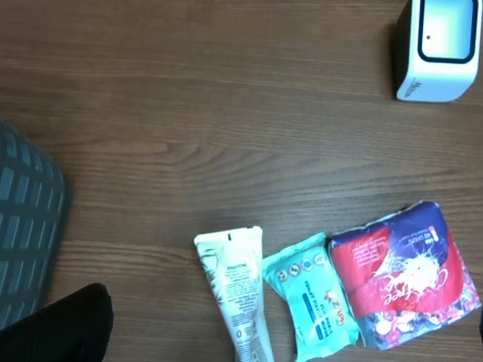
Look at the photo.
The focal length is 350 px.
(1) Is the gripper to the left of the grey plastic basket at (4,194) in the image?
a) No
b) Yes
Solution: a
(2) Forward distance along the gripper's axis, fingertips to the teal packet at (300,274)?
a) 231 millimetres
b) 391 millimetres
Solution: a
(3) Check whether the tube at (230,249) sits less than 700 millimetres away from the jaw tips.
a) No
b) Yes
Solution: b
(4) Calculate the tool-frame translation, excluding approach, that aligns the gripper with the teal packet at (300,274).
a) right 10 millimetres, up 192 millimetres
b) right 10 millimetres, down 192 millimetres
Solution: b
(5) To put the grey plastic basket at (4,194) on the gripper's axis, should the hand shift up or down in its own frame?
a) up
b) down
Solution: b
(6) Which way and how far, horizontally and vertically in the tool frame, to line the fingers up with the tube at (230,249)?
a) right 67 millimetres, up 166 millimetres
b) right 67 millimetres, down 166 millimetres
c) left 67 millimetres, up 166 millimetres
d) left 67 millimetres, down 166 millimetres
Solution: d
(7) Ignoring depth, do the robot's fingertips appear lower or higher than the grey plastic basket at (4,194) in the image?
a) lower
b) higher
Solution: a
